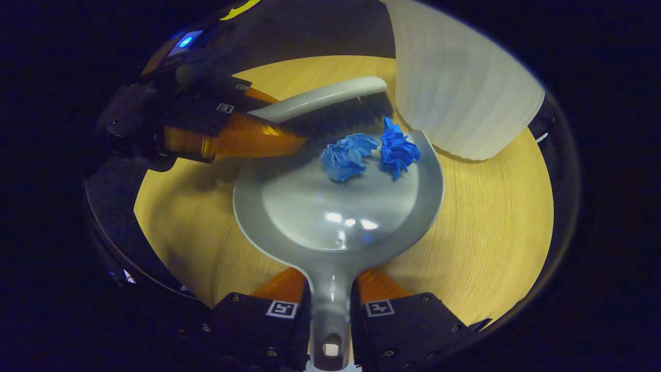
Operator: Which is nearest the camera out of pixel <204, 227> and the dustpan located at <335, 206>? Return JSON.
Robot: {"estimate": "dustpan located at <335, 206>"}
Operator: Which is nearest the camera out of pixel <281, 114> and pixel <394, 221>? Return JSON.
Robot: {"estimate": "pixel <281, 114>"}
Operator: Which is nearest the camera out of pixel <421, 257> and pixel <429, 299>? Return JSON.
Robot: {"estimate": "pixel <429, 299>"}
Operator: Which is nearest the camera out of pixel <223, 265> and pixel <324, 283>? Return JSON.
Robot: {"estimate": "pixel <324, 283>"}
Operator: dist the dustpan located at <335, 206> to pixel <324, 283>? (in centimetres) Roughly is fine. Return JSON.
Robot: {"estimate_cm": 8}
Operator: what is distance between pixel <429, 299> and pixel <204, 227>
(in centimetres) Roughly is fine. Return JSON.
Robot: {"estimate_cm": 27}
